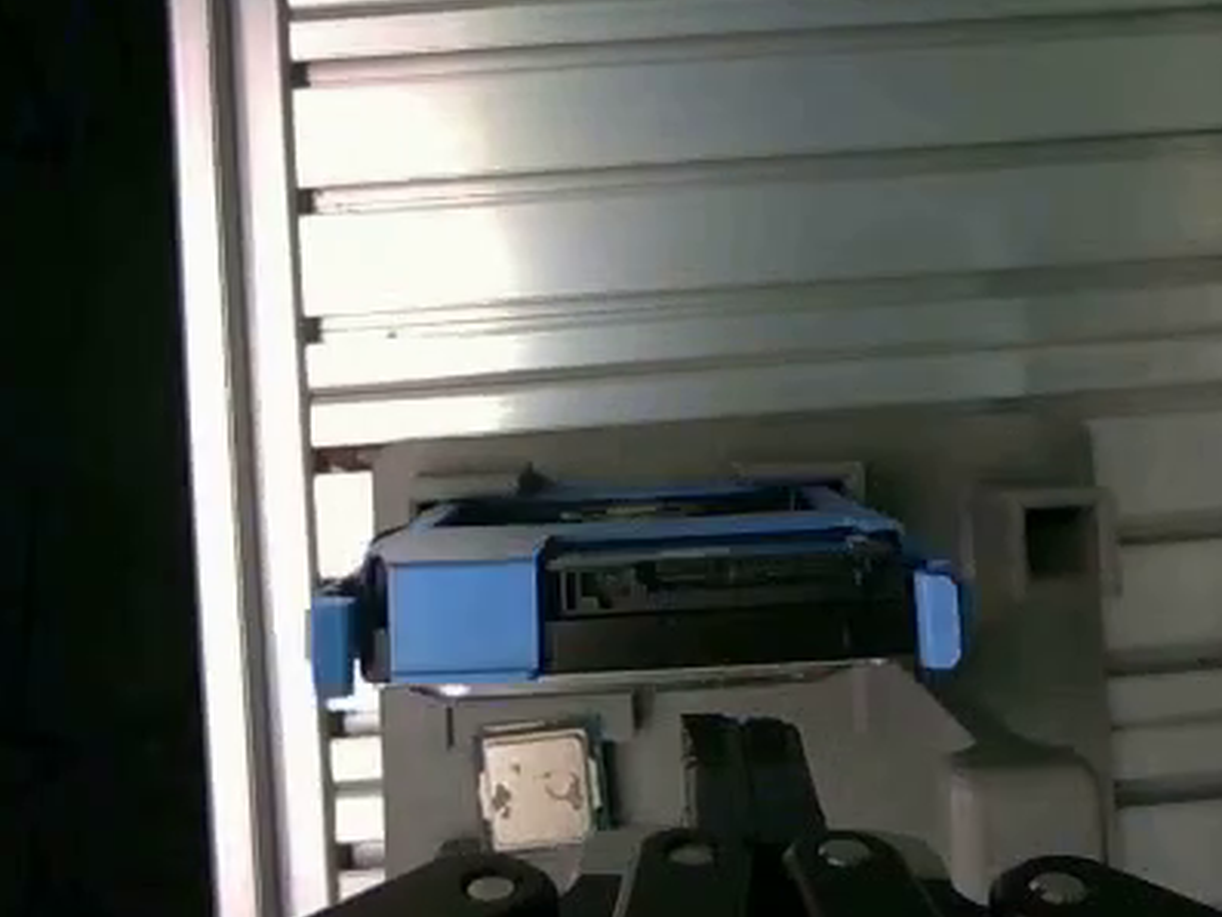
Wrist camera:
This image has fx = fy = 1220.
the disk depth (from camera) (centimeters): 21.6
range the grey holder at (1026,783) to the small square silvery chip at (543,783) (centimeters): 16.3
the small square silvery chip width (real) (centimeters): 3.4
